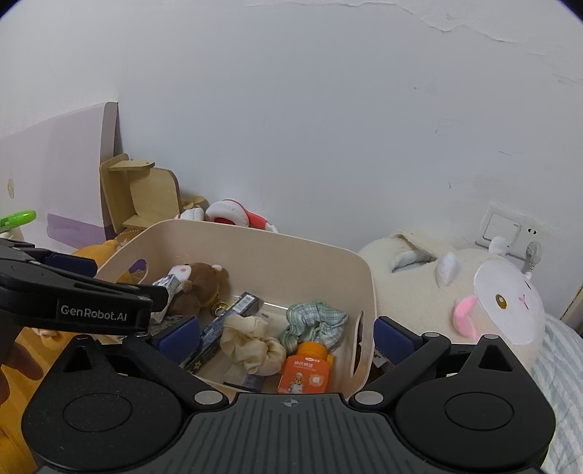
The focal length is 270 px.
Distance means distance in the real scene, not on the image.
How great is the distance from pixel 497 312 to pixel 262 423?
28.5 centimetres

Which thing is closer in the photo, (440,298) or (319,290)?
(440,298)

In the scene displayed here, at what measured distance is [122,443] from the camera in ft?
0.12

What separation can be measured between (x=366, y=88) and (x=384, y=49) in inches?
2.93

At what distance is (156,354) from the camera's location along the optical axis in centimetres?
7.4

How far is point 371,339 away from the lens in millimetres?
217

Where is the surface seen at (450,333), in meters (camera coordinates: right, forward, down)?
(0.151, 0.220, 0.073)

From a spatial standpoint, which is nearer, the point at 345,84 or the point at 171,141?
the point at 345,84

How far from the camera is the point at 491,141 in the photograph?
32.5 cm

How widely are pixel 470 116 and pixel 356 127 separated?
19.1 cm

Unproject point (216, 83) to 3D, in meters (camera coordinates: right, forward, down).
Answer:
(-0.133, 0.397, -0.304)

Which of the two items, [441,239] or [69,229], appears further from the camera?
[69,229]

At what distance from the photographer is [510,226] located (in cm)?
38.2

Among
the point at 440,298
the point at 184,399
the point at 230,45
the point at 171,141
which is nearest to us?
the point at 184,399

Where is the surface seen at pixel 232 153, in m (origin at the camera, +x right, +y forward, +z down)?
(-0.108, 0.468, -0.189)

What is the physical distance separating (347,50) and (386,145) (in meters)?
0.17

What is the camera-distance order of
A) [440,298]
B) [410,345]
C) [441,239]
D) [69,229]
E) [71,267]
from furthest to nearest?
[69,229], [441,239], [440,298], [71,267], [410,345]

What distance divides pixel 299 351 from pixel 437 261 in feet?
0.64

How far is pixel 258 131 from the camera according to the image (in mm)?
433

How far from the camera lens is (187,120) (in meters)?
0.45

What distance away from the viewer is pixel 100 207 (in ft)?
1.66

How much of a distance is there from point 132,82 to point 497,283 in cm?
72.5

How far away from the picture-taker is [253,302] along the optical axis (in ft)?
1.20
